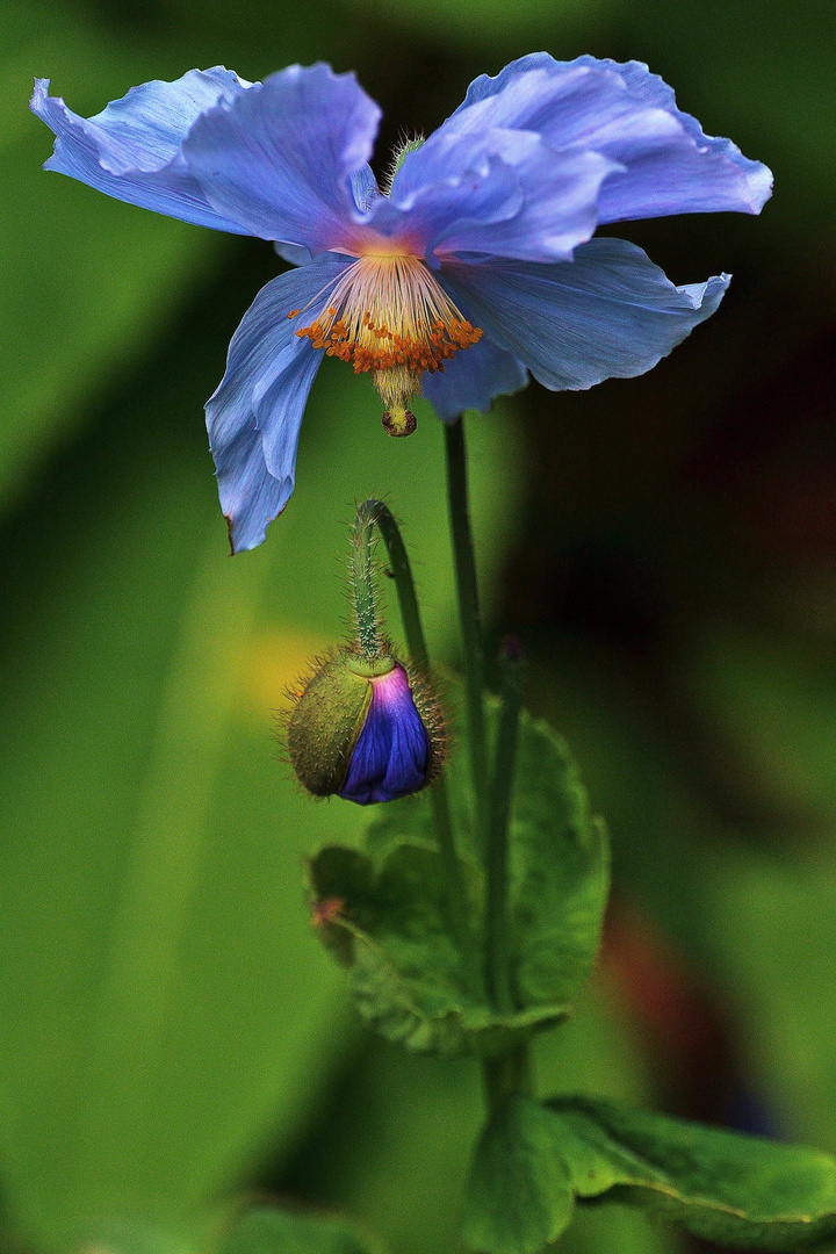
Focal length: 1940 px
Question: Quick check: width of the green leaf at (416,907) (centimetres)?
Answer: 4.1

